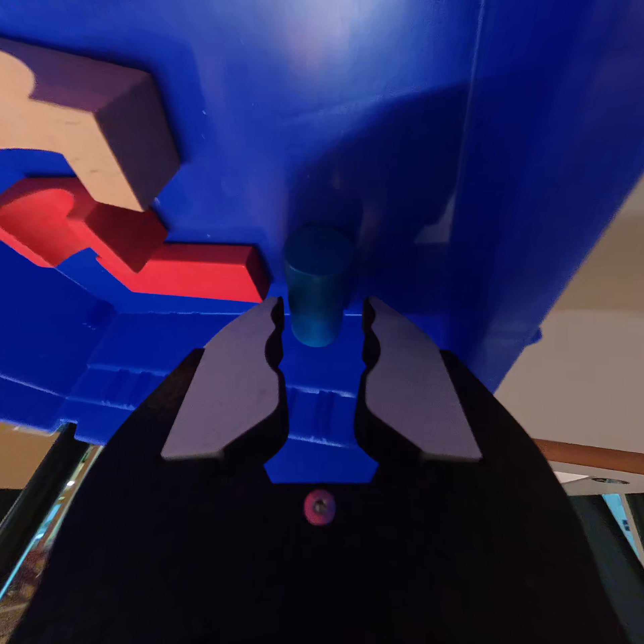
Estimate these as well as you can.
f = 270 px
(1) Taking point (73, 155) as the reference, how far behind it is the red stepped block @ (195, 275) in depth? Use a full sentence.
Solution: The red stepped block @ (195, 275) is more remote from the camera than point (73, 155) by 6.5 cm.
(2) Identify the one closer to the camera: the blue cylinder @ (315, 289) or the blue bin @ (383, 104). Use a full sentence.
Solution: Of the blue bin @ (383, 104) and the blue cylinder @ (315, 289), the one nearer the lens is the blue bin.
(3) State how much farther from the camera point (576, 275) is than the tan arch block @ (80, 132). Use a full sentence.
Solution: The difference in camera distance, point (576, 275) minus the tan arch block @ (80, 132), is 4.5 cm.
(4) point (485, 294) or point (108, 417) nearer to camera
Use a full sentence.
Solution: Of point (485, 294) and point (108, 417), the one in front from the camera's view is point (485, 294).
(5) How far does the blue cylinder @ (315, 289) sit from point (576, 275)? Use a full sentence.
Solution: Measured in 3D, the distance from point (576, 275) to the blue cylinder @ (315, 289) is 11.4 cm.
